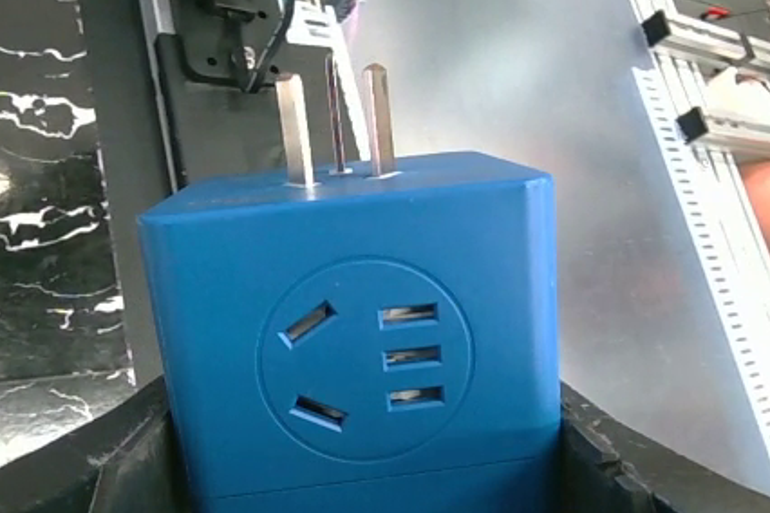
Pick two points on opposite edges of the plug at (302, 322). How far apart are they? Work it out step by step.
Actual span: about 5.7 cm
Edge pixels: (161, 342), (555, 288)
Span in the image = sqrt((555 - 161)^2 + (342 - 288)^2) = 398 px
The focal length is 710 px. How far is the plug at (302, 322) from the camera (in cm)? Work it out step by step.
Distance from the camera = focal length * actual span / span in the image = 710 * 5.7 / 398 = 10.2 cm
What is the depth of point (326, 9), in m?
0.490
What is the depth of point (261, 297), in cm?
9.7
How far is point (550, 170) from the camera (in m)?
0.562
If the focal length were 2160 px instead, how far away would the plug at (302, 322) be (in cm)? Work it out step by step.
Distance from the camera = focal length * actual span / span in the image = 2160 * 5.7 / 398 = 30.9 cm
